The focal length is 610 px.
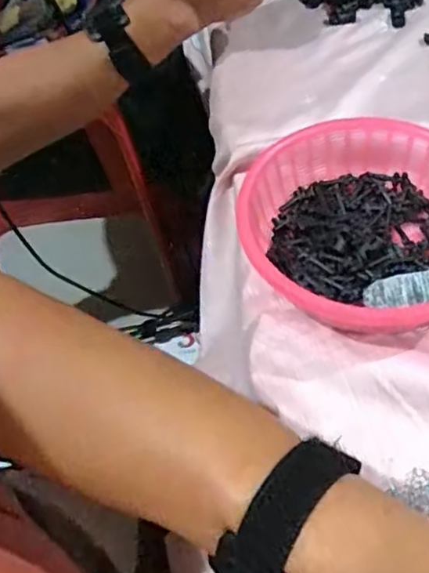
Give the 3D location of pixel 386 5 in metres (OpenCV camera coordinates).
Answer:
(0.179, -0.293, 0.600)

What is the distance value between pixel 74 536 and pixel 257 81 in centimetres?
39.1

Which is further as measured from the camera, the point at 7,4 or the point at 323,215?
the point at 7,4

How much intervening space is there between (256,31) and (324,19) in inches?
2.84

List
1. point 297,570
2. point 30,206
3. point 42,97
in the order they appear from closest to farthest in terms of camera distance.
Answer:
1. point 297,570
2. point 42,97
3. point 30,206

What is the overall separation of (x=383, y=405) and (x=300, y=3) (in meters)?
0.451

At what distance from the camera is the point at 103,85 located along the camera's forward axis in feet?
1.766

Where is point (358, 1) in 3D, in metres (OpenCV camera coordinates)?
(0.148, -0.295, 0.599)

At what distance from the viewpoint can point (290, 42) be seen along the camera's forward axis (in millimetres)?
585

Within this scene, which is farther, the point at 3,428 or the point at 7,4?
the point at 7,4

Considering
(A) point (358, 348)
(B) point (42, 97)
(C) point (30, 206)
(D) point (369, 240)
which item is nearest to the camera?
(A) point (358, 348)

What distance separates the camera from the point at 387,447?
13.64 inches

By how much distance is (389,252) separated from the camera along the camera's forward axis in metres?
0.407

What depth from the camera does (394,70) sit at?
53.7cm

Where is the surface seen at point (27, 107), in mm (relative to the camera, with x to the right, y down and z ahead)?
(-156, -152, 526)

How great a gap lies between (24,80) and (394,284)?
349 millimetres

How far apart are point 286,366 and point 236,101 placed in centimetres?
26.4

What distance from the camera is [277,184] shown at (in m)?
0.432

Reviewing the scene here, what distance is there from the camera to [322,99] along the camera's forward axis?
523 millimetres

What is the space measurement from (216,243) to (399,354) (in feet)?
0.657

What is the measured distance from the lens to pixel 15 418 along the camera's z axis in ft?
0.864

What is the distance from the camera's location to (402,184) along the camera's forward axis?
1.466ft

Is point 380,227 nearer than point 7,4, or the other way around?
point 380,227
